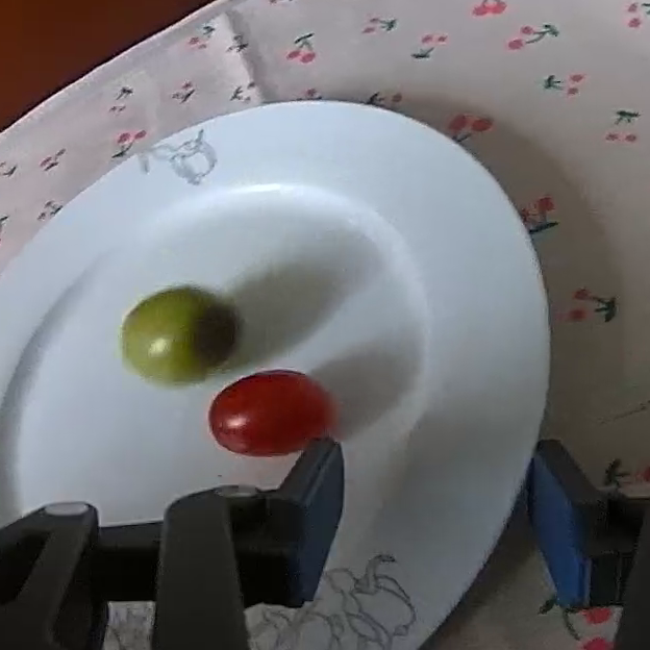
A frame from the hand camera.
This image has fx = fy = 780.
(1) The red tomato at (268, 414) needs to end up where the green fruit at (180, 333) is; how far left/right, up/down and forward/back should it go by the camera's axes? (Unit: centimeters) No need to be exact.
Solution: 3 cm to the left, 2 cm up, 2 cm forward
(2) If the robot picked up the red tomato at (268, 414), would it need to carry it left or right to reach the plate at (377, 264)?
Solution: right
(3) Down or up in the picture: which way must the plate at (377, 264) go to end up at the red tomato at (268, 414)?
Solution: down
(4) I'm curious, is the red tomato at (268, 414) narrower than 5 cm? True or false?
Solution: true
